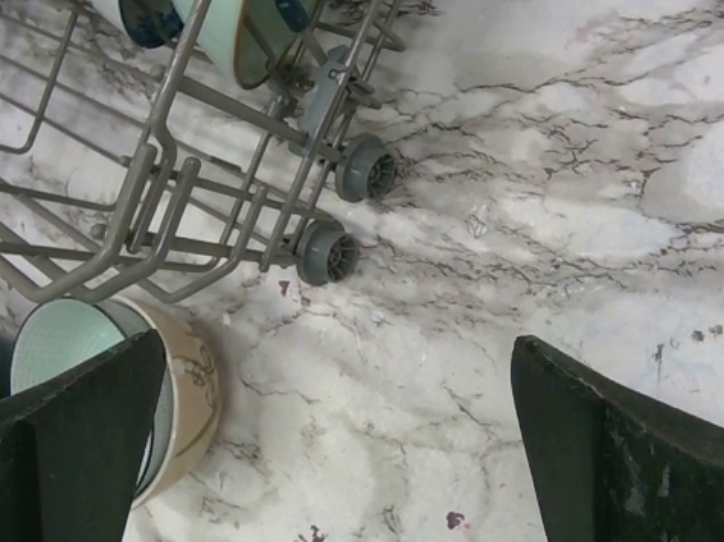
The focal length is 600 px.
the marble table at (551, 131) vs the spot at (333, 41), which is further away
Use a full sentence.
Ranking the marble table at (551, 131) and the spot at (333, 41) by depth, the farther comes out as the spot at (333, 41).
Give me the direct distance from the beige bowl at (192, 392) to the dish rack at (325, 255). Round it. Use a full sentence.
The segment joining the beige bowl at (192, 392) and the dish rack at (325, 255) has a length of 0.10 m.
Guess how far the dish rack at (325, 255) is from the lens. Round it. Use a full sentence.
Measured from the camera, the dish rack at (325, 255) is 0.29 m away.
